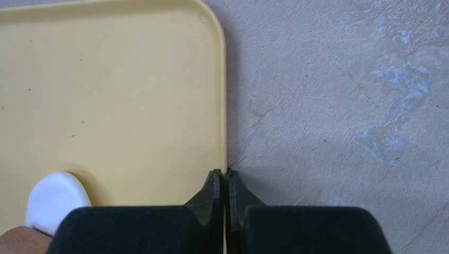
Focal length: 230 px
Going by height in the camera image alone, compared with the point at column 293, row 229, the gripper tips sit higher.
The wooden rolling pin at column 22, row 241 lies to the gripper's left.
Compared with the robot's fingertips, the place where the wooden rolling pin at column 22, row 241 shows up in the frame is lower.
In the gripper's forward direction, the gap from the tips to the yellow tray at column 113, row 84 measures 5 centimeters.
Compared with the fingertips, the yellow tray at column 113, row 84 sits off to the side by 8 centimeters left.
